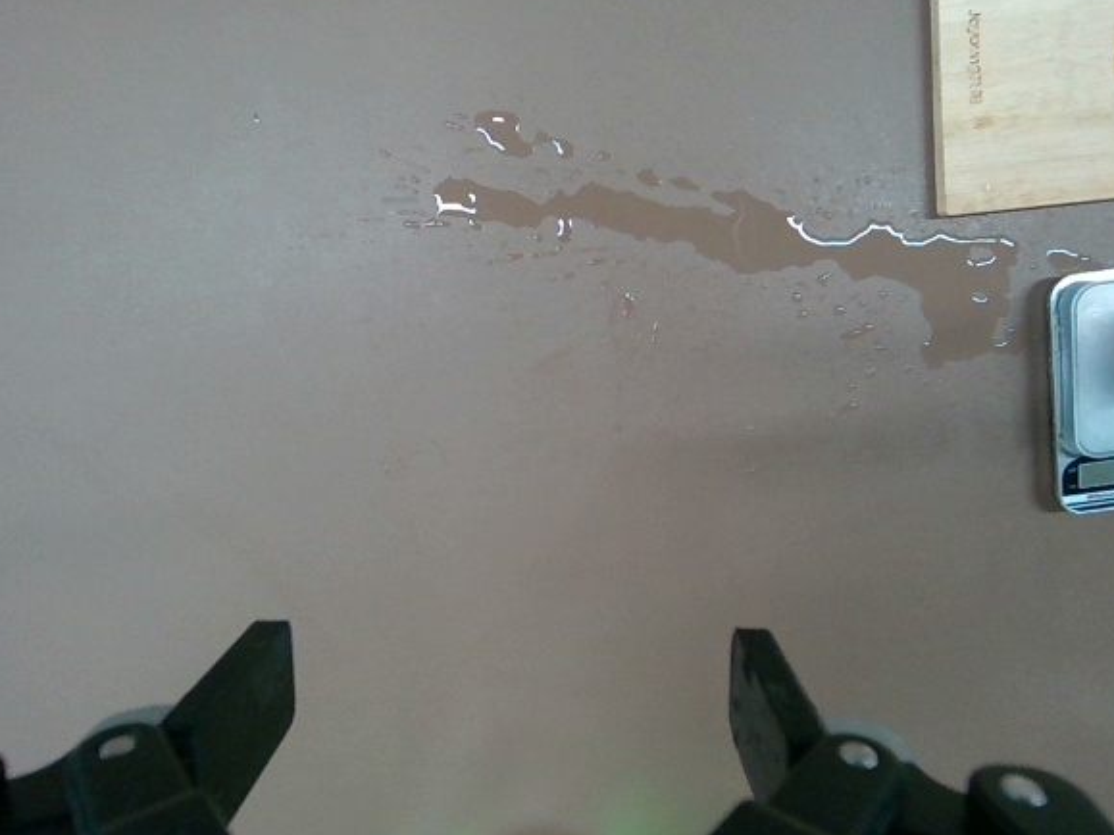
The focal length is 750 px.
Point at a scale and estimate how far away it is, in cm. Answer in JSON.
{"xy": [1107, 312], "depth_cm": 58.4}
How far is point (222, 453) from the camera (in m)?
0.645
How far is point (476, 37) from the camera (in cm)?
59.0
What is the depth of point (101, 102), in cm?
59.8
